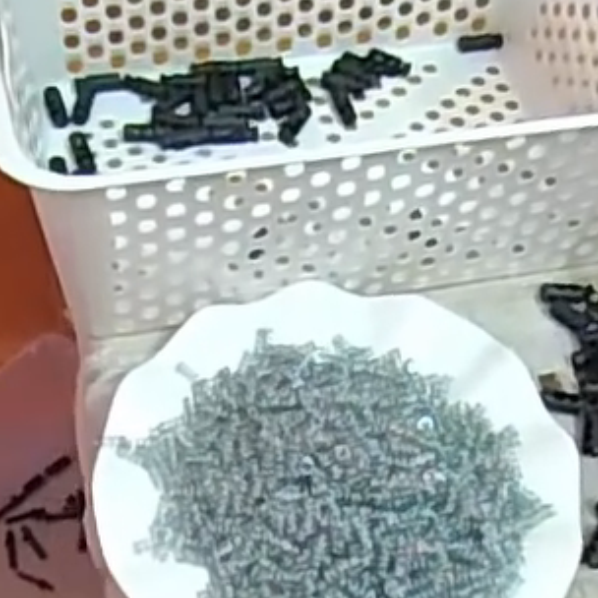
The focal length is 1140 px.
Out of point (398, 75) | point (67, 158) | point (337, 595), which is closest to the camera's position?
point (337, 595)

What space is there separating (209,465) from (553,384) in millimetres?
162

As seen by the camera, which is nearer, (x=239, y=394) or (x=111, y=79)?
(x=239, y=394)

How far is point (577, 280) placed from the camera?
0.533 m

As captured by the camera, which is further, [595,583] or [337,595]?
[595,583]

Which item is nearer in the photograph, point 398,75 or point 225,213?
point 225,213

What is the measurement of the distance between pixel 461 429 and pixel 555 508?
0.047 meters

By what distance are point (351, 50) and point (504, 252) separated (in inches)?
6.57

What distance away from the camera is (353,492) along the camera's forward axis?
41.2 centimetres

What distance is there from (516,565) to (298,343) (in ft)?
0.435

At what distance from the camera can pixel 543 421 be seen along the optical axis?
18.22 inches

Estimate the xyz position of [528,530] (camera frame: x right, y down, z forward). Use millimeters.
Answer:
(88, 89, 438)

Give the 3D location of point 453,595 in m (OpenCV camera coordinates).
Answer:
(0.056, 0.107, 0.411)

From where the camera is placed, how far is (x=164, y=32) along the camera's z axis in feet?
1.952

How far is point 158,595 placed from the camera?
0.411 meters

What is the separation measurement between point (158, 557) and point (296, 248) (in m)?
0.138

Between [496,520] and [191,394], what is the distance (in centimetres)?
13.3

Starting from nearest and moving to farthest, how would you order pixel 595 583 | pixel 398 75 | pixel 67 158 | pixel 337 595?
1. pixel 337 595
2. pixel 595 583
3. pixel 67 158
4. pixel 398 75

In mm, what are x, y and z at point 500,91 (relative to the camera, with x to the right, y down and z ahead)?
(109, -112, 621)

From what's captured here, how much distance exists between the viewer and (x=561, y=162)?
0.464 m

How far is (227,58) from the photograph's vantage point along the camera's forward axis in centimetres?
61.2

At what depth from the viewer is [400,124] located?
0.601 meters

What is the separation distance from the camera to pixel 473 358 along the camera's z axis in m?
0.484
